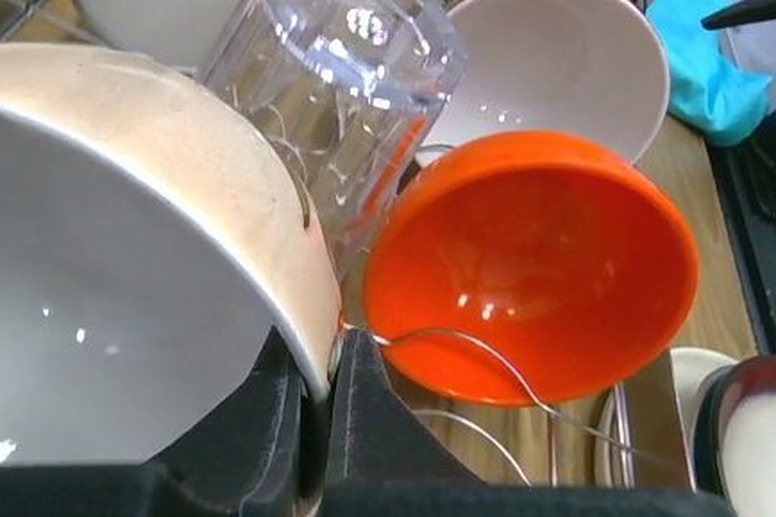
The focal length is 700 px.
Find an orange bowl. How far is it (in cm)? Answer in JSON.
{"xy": [530, 244], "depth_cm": 24.5}
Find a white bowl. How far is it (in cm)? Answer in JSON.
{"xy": [45, 251], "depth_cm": 15.6}
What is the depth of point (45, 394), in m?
0.164
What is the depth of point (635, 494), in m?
0.033
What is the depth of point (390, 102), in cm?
20.7
